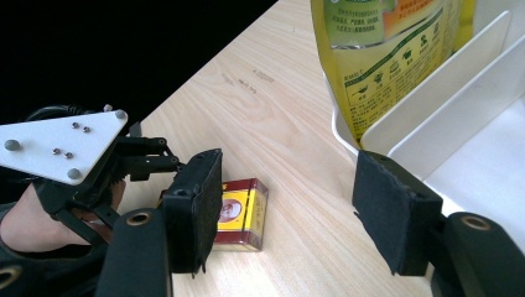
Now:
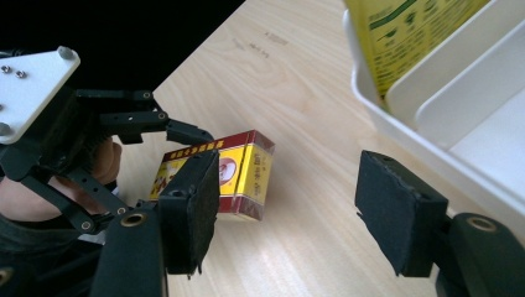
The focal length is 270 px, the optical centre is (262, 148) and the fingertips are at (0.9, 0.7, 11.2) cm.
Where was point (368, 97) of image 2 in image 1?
[346, 139]
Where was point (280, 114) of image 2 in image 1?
[267, 147]
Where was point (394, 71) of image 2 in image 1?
[367, 119]
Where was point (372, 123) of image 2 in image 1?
[350, 159]
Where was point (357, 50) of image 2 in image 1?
[335, 102]
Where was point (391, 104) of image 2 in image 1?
[366, 146]
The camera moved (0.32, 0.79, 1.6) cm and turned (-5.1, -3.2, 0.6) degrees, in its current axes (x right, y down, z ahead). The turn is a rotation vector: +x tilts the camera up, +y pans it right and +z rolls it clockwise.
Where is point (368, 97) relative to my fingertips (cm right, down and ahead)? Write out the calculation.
Match in image 1: (346, 139)
Lens distortion: small
Corrected for the turn = (346, 139) rotated by (5.1, 3.2, -0.6) degrees = (363, 113)
Disparity in y = 113 - 97 = 16 px
Pixels from centre = 113 - 148 = -35 px
Depth = (focal length * move down - pixels from centre * move ahead) / disparity = (270 * 0.79 - (-35) * 1.6) / 16 = (213.3 - (-56)) / 16 = 269.3 / 16 = 16.8 cm
Right of the camera = (x - centre x) * depth / focal length = (368 - 262) * 16.8 / 270 = 6.6 cm
Down from the camera = (y - centre y) * depth / focal length = (97 - 148) * 16.8 / 270 = -3.2 cm
Offset = (right, down, depth) - fingertips = (6.6, -3.2, 16.8) - (0.9, 0.7, 11.2) = (5.7, -3.9, 5.6) cm
If I closed now, would that point be between the fingertips? no
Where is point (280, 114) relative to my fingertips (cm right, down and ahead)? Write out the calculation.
Match in image 1: (267, 147)
Lens distortion: small, but the point shifts too little to triangulate reliably
Depth by eye: about 27.3 cm
Right of the camera = (x - centre x) * depth / focal length = (280 - 262) * 27.3 / 270 = 1.8 cm
Down from the camera = (y - centre y) * depth / focal length = (114 - 148) * 27.3 / 270 = -3.4 cm
Offset = (right, down, depth) - fingertips = (1.8, -3.4, 27.3) - (0.9, 0.7, 11.2) = (0.9, -4.1, 16.1) cm
If I closed now, would that point be between the fingertips? no
